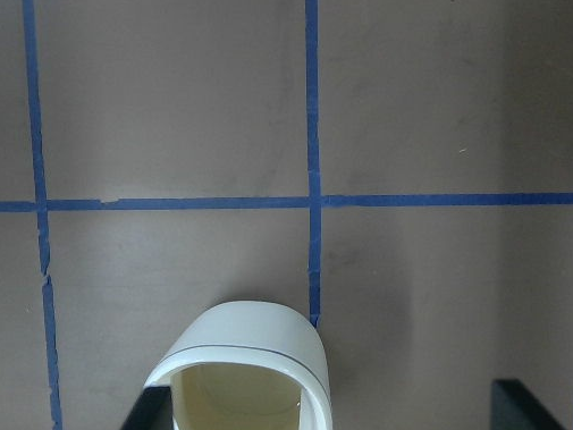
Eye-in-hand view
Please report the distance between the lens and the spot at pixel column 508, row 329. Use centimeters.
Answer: The depth is 45.9 cm.
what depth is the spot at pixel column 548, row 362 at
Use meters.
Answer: Depth: 0.462 m.
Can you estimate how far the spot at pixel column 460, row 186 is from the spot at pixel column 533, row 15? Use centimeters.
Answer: The distance is about 14.9 cm.
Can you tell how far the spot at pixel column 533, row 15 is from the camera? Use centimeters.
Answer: Depth: 41.4 cm.
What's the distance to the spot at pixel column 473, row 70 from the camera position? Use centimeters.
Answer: 42.5 cm.
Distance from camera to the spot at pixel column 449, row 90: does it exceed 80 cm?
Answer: no
